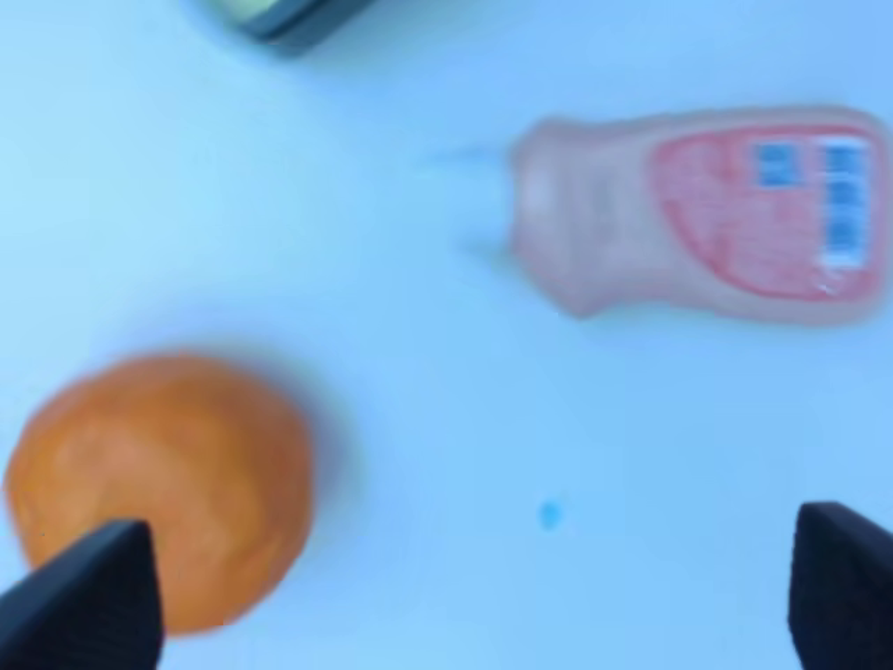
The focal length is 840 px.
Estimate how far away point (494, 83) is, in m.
0.23
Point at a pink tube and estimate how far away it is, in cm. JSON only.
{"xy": [710, 215], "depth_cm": 20.9}
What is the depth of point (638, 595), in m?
0.25
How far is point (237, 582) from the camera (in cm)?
19.1
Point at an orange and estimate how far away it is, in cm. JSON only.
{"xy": [161, 482], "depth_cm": 18.8}
